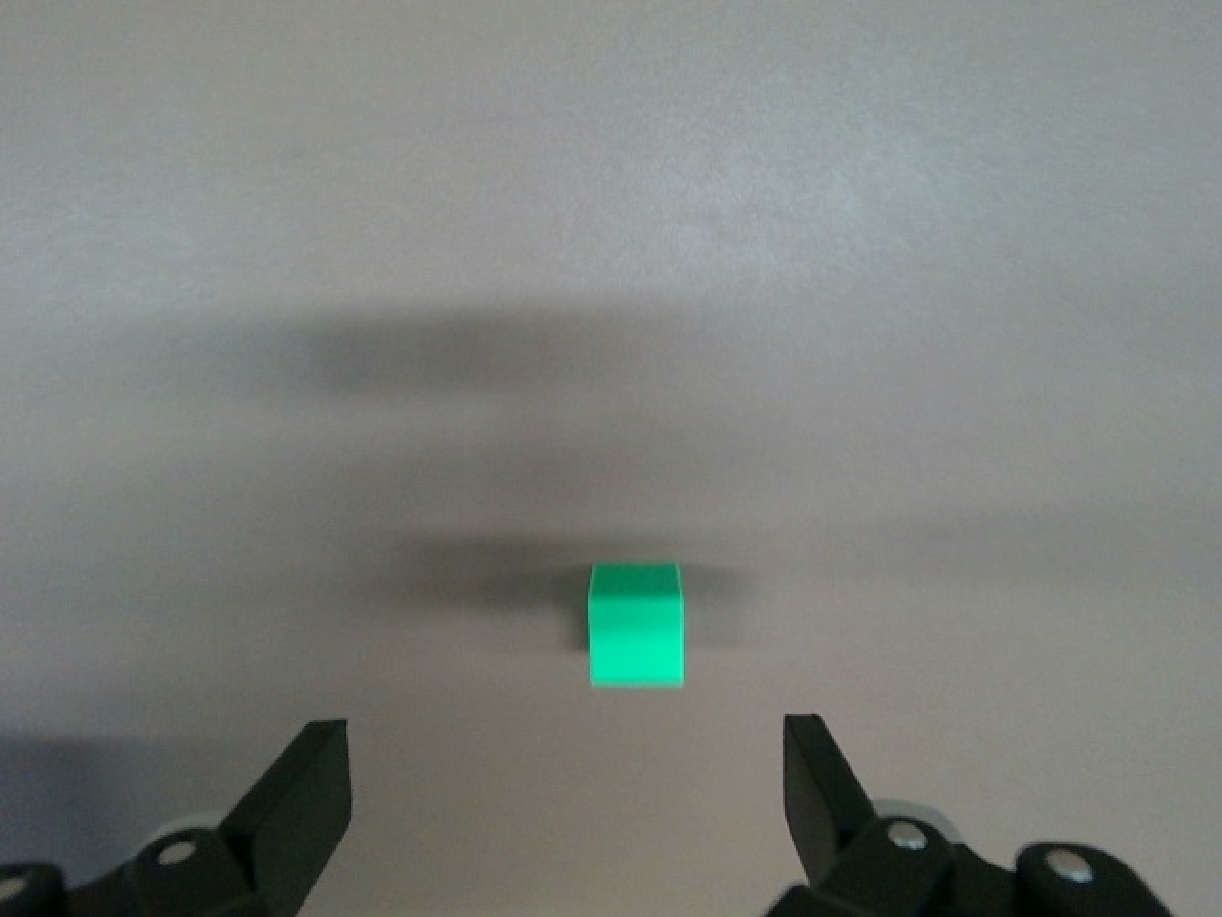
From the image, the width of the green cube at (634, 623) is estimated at 3.5 cm.
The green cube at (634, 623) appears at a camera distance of 26.3 cm.
